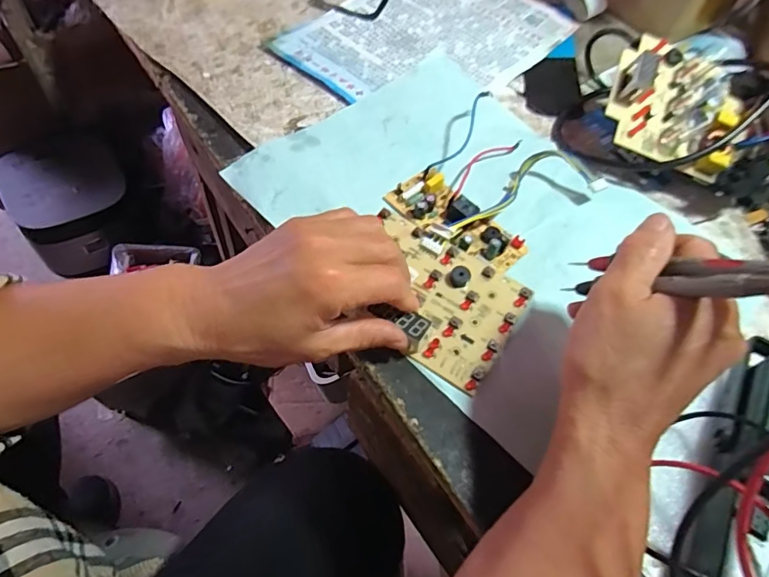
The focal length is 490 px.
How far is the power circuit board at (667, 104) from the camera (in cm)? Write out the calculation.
Endpoints: (606, 103), (744, 103)
Actual span ≈ 11.4 cm
Apparent span = 744 − 606 = 138 px
Depth = focal length × actual span / apparent span = 490 × 11.4 / 138 = 40.5 cm
